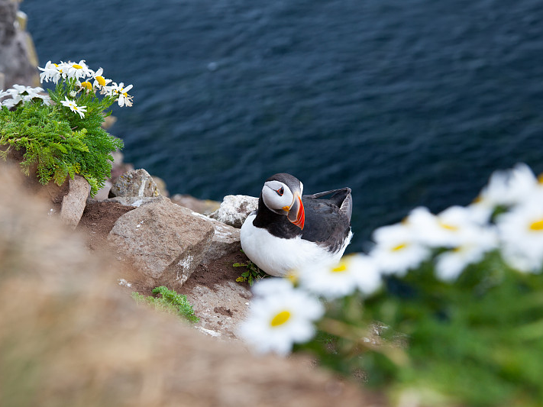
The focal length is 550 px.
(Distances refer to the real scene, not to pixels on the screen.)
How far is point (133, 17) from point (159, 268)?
42.6ft

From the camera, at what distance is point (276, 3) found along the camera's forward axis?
52.9ft

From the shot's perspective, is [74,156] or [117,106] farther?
[117,106]

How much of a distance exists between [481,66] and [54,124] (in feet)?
35.4

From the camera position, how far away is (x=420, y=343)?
172cm

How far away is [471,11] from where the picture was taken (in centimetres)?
1478

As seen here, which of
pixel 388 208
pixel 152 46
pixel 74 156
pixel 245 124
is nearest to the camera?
pixel 74 156

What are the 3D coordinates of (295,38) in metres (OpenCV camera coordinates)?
(0.66, -4.46, 14.84)

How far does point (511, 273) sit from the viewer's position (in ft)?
5.72

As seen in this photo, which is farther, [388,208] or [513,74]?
[513,74]

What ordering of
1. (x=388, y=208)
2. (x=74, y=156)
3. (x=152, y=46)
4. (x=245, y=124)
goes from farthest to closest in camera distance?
1. (x=152, y=46)
2. (x=245, y=124)
3. (x=388, y=208)
4. (x=74, y=156)

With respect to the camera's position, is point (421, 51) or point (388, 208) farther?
point (421, 51)

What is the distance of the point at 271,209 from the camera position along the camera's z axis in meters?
5.72

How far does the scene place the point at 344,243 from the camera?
678 cm

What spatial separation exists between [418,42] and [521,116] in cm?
347

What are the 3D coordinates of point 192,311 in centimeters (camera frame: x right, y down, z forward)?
(-70, 95, 479)

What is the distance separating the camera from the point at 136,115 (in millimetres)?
13404

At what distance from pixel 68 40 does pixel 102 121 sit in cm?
1101

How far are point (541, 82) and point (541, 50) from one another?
3.96ft

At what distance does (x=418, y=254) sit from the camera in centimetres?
187

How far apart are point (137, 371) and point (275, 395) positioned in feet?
1.36

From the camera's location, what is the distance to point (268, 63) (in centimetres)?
1418

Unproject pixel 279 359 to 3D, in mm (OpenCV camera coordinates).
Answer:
(30, 567, 2000)
